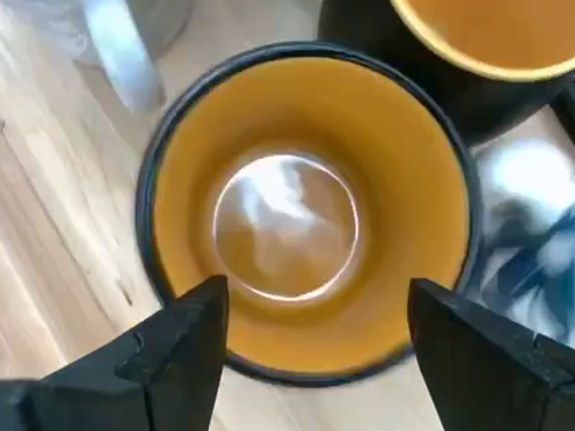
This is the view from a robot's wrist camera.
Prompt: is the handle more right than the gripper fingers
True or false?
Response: false

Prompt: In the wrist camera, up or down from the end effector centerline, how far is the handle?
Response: 56 mm up

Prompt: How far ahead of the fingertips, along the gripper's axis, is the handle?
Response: 56 mm

